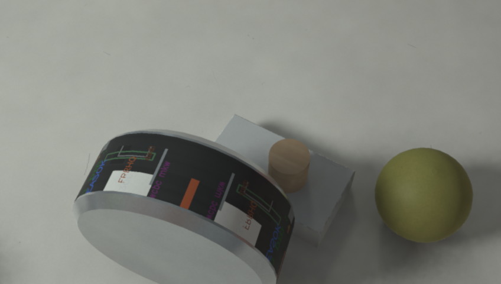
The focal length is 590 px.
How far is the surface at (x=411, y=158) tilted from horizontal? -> 35°
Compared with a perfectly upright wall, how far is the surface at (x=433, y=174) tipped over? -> 84°
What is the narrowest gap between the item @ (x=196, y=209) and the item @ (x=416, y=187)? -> 4.4 cm
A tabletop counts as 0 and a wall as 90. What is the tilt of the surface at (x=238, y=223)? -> 40°
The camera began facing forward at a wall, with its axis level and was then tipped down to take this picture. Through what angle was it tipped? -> 58°
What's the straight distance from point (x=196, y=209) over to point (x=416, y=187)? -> 10.2 cm
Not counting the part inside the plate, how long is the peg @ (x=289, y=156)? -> 1.8 cm
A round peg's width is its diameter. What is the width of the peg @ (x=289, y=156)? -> 1.9 cm
